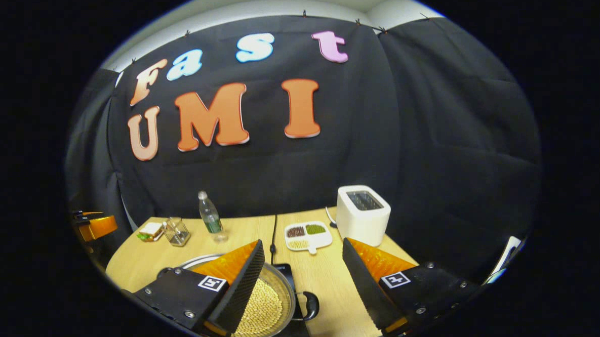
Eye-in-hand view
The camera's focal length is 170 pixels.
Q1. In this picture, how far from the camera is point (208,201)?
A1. 47.2 cm

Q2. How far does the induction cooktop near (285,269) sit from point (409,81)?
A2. 106.3 cm

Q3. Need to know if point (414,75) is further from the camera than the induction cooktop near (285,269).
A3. yes

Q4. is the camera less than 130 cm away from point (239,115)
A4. yes

